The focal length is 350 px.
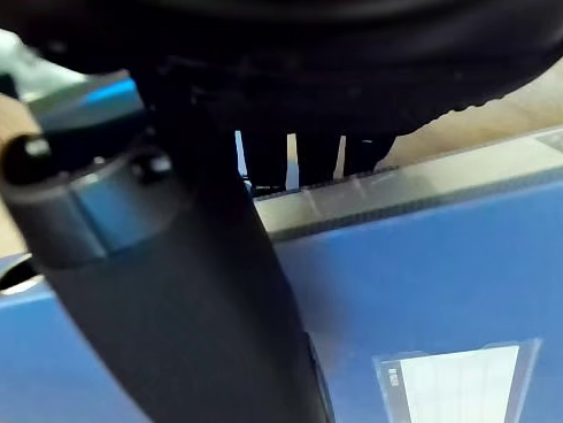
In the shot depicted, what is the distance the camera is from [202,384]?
0.07 m

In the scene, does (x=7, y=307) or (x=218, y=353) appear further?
(x=7, y=307)

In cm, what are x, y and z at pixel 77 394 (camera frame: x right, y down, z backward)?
(-6.4, 5.8, -11.8)

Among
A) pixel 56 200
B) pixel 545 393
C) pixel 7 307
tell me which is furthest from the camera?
pixel 545 393

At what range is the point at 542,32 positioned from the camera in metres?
0.06

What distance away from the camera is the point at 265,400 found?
71 millimetres

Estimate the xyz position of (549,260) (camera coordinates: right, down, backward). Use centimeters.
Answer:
(7.0, 1.3, -8.5)

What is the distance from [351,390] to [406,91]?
0.09 metres

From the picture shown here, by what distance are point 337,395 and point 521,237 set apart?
74 mm

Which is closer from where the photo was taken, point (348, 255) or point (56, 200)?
point (56, 200)

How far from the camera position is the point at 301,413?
7.8 centimetres

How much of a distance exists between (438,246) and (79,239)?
73 millimetres

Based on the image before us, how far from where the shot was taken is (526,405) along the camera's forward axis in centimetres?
12.7

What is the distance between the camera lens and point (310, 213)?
8.5 cm

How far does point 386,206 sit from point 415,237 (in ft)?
0.04

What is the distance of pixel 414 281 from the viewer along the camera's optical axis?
88mm

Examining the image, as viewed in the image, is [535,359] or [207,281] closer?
[207,281]

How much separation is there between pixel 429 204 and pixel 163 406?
2.66 inches

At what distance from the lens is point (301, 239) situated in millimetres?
80

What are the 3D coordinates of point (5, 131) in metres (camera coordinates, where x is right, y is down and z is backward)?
(-0.289, -0.085, -0.391)

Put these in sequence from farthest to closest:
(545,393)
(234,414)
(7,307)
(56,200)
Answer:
(545,393), (7,307), (234,414), (56,200)

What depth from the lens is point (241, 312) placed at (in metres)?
0.06

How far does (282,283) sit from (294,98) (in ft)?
0.12
